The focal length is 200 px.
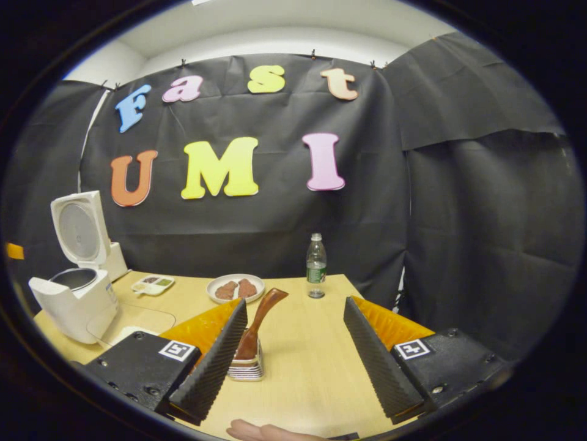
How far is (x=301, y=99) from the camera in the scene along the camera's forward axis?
0.794 m

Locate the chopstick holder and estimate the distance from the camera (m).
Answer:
(247, 368), 0.233 m

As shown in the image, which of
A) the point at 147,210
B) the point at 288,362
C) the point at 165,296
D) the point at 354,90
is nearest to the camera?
the point at 288,362

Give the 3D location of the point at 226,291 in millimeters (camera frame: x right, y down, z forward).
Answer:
(-221, 266, 585)

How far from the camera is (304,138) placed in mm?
802

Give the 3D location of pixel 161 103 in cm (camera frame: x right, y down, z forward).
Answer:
(-69.4, -71.1, 67.4)

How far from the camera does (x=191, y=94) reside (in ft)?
2.305

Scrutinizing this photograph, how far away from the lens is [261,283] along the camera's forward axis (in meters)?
0.636

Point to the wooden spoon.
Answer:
[271,301]

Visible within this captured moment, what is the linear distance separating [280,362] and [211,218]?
68.0 centimetres

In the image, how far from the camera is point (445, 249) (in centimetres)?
63.2

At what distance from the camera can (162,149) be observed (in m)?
0.726

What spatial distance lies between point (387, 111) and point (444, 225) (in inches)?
28.13

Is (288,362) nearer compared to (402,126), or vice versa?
(288,362)

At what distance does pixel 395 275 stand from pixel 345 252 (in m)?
0.349

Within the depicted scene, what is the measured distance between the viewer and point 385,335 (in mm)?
83

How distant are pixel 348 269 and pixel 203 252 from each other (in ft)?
2.241

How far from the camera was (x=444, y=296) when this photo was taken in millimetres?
594

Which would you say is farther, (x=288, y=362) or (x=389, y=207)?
(x=389, y=207)
